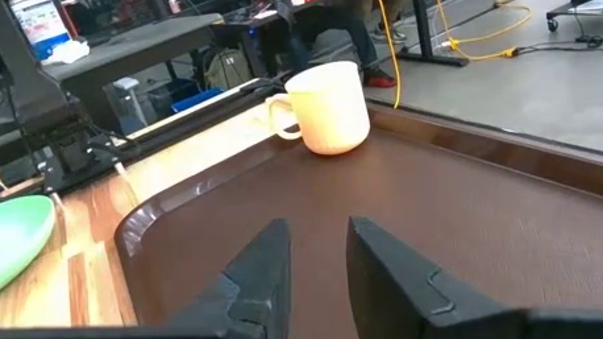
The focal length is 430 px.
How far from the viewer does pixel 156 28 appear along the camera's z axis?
1.27 metres

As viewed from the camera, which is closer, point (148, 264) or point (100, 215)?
point (148, 264)

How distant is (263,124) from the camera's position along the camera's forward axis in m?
0.69

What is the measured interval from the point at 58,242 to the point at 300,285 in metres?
0.37

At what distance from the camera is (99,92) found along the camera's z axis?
1.01m

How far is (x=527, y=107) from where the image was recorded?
2322mm

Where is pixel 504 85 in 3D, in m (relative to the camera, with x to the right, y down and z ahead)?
(1.229, -0.512, 2.644)

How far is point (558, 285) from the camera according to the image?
0.908 ft

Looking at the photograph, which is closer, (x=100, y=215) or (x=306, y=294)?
(x=306, y=294)

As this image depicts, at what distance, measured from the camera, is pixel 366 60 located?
2.93 metres

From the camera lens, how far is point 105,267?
44.6 cm

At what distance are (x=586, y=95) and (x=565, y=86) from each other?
0.17 metres

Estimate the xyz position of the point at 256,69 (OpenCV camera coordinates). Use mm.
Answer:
(-309, -678, 2864)

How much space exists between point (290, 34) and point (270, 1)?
23.3 centimetres

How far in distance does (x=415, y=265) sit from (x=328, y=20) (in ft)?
9.21

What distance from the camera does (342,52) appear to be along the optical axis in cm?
322.4

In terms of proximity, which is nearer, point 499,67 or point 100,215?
point 100,215
